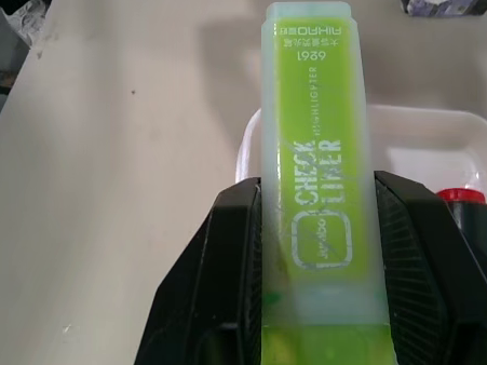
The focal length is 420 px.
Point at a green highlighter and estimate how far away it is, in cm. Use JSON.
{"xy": [326, 352], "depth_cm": 8.1}
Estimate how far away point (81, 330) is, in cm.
13.5
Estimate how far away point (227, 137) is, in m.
0.168
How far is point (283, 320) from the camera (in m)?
0.083
